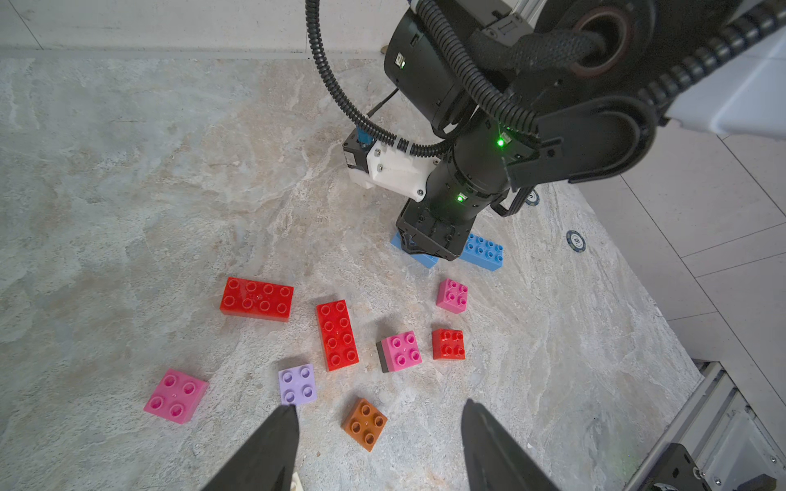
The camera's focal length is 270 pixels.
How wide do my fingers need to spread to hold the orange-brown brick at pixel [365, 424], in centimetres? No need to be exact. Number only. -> 3
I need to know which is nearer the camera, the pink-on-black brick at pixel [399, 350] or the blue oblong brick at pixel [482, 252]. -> pink-on-black brick
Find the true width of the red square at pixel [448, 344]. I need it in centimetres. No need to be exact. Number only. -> 4
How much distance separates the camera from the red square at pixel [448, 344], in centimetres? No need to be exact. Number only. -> 32
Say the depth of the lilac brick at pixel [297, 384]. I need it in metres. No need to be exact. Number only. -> 0.25
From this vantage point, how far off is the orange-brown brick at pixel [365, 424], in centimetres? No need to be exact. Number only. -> 26
